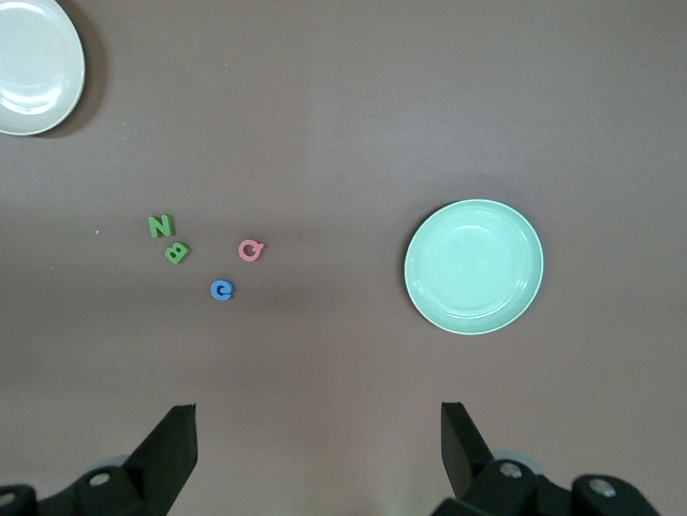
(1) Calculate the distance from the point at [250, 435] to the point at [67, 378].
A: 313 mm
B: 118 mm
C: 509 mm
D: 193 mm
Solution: A
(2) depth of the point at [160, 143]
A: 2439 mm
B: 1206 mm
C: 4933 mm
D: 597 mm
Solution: D
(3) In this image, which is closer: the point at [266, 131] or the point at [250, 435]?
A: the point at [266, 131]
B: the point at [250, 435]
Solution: A
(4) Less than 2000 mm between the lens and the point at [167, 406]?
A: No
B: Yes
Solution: B
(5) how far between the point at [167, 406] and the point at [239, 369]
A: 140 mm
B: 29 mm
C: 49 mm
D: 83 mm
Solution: A
